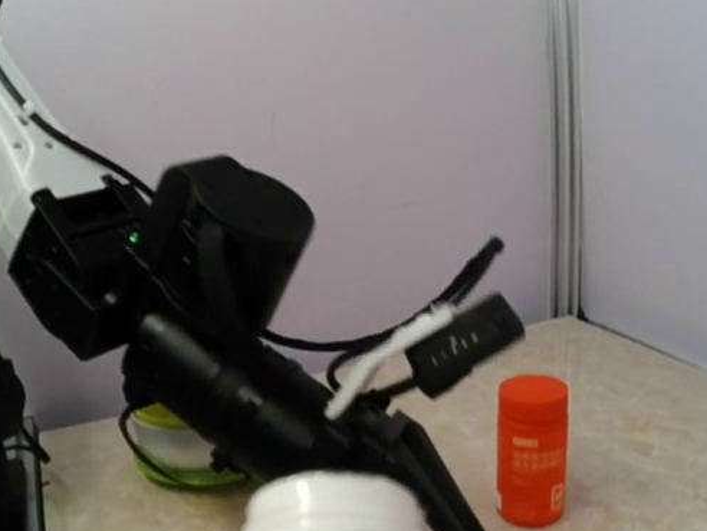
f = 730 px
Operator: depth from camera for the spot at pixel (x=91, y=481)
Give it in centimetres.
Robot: 63.5 centimeters.
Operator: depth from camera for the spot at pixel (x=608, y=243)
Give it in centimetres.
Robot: 97.6 centimeters.
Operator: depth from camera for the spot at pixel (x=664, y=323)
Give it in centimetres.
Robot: 89.7 centimeters.
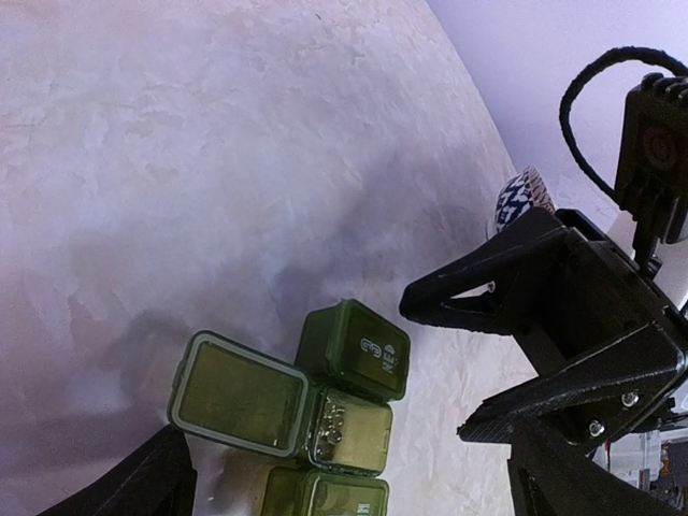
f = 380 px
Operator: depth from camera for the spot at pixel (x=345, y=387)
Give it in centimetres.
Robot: 12.2 centimeters.
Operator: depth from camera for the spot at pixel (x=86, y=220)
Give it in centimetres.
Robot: 9.4 centimeters.
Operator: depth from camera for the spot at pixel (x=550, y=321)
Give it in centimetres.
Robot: 15.8 centimeters.
